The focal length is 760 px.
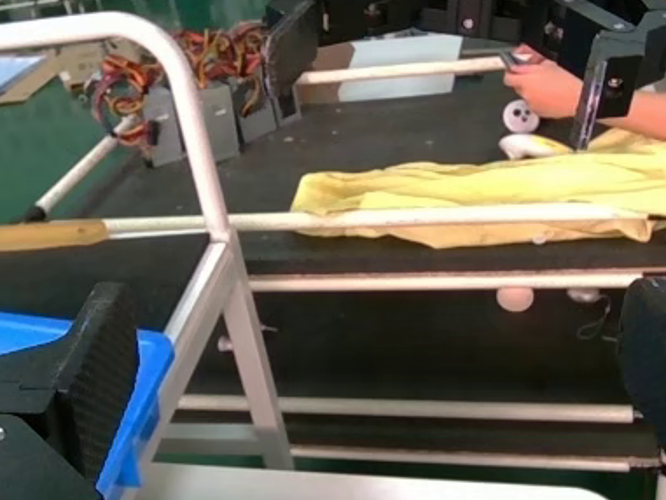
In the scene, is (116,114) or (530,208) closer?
(530,208)

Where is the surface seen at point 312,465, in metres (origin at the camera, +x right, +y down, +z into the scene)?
(-0.038, 0.397, 1.389)

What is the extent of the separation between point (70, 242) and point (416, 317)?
92.8cm

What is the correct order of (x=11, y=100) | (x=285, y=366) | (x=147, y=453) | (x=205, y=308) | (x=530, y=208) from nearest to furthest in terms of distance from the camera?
(x=147, y=453), (x=205, y=308), (x=530, y=208), (x=285, y=366), (x=11, y=100)

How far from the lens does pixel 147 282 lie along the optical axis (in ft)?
2.465

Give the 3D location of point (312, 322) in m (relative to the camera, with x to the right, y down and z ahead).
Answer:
(-0.046, 0.159, 1.666)

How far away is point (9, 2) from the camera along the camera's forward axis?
591.4 centimetres

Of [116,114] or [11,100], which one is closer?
[116,114]

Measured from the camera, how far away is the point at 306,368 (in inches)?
60.56

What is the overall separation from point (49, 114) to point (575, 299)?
377.8 cm

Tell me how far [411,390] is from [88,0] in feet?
16.899

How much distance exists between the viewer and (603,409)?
1271 millimetres

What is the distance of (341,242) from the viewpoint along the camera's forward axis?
47.20 inches

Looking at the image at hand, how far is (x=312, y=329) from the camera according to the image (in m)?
1.642

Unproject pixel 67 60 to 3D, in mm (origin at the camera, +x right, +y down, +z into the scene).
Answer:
(-1850, -1320, 5311)

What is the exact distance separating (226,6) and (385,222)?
14.599ft

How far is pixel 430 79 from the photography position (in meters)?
1.798

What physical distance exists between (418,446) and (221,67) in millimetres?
867

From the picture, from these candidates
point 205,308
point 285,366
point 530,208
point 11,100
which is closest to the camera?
point 205,308

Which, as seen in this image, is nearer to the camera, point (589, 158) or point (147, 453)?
point (147, 453)

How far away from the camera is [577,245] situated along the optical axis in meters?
1.105

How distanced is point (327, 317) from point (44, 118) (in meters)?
3.401

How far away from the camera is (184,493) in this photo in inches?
31.16
